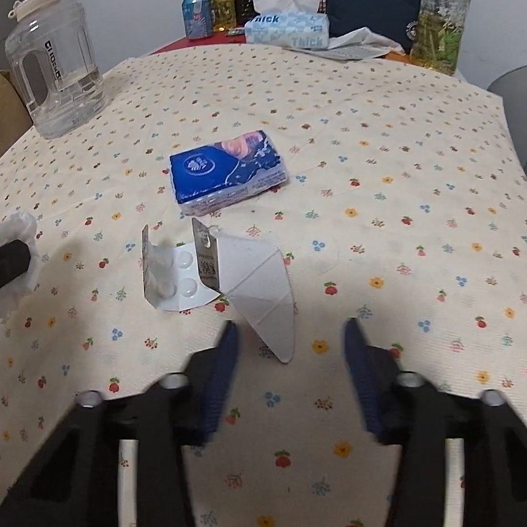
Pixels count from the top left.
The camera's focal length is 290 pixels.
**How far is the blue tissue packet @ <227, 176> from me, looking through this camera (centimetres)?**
approximately 17.6 centimetres

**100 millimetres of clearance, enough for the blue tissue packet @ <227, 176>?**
yes

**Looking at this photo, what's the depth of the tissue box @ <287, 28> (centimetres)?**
approximately 37.5 centimetres

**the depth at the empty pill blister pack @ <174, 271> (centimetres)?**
approximately 15.6 centimetres

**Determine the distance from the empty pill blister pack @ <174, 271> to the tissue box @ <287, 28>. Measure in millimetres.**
approximately 436 millimetres

